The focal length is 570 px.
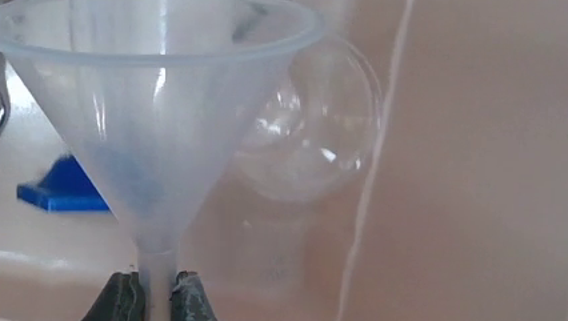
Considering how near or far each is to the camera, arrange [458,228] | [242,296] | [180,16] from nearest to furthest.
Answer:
[180,16]
[458,228]
[242,296]

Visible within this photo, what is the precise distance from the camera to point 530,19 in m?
0.167

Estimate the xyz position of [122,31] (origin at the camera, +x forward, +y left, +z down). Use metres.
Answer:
(0.143, 0.041, -0.033)

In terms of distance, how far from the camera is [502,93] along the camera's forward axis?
17.3 centimetres

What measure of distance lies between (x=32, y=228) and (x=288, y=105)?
12.6 centimetres

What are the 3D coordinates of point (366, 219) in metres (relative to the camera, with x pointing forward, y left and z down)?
(0.234, -0.031, 0.023)

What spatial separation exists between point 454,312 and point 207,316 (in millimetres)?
96

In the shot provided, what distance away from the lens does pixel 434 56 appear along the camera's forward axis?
0.684 ft

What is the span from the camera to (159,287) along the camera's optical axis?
12.1cm

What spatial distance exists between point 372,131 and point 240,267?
3.44 inches

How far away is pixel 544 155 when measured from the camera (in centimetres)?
15.5

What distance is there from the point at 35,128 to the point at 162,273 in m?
0.140

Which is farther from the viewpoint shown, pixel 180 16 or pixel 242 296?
pixel 242 296

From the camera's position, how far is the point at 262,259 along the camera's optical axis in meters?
0.271

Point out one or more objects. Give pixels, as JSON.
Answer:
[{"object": "clear funnel", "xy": [151, 89]}]

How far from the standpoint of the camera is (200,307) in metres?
0.111

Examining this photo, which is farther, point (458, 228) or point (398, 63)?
point (398, 63)

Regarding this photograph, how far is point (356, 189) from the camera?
0.244 meters
